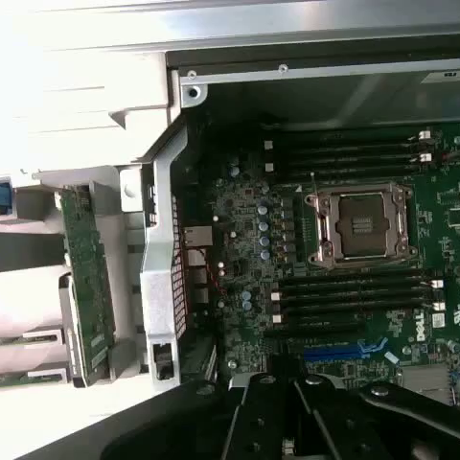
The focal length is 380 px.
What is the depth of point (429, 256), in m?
0.356
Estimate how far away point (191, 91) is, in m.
0.208
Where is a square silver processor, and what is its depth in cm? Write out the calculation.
Location: (363, 232)
Opposite edges: (317, 230), (406, 221)
Span in the image = √((406 − 317)² + (230 − 221)²) = 89 px
Real span ≈ 8.4 cm
Depth = focal length × real span ÷ span in the image = 380 × 8.4 ÷ 89 = 35.9 cm
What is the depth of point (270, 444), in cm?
7.5
